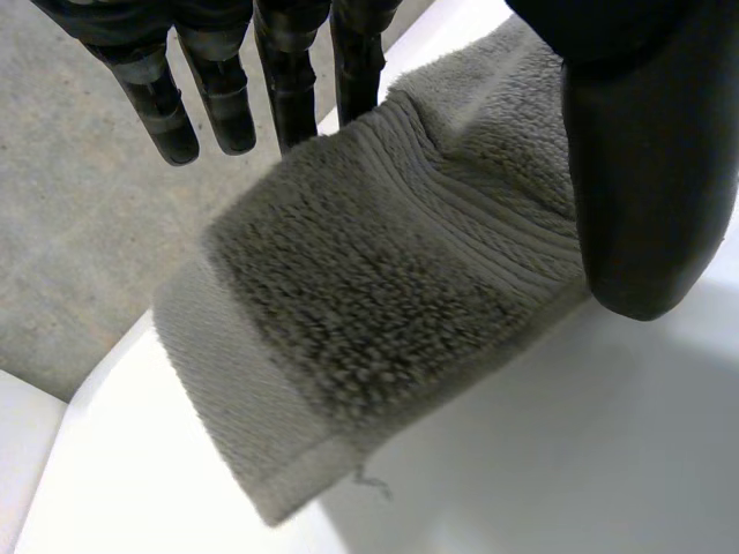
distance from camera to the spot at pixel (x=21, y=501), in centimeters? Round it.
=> about 37 centimeters
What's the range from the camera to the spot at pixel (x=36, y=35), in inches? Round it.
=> about 18 inches
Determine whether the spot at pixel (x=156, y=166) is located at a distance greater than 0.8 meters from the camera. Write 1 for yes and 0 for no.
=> 0
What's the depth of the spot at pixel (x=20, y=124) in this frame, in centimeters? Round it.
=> about 47 centimeters
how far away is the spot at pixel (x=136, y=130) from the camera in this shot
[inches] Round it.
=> about 20 inches
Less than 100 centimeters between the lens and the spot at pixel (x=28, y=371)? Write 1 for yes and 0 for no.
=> 1
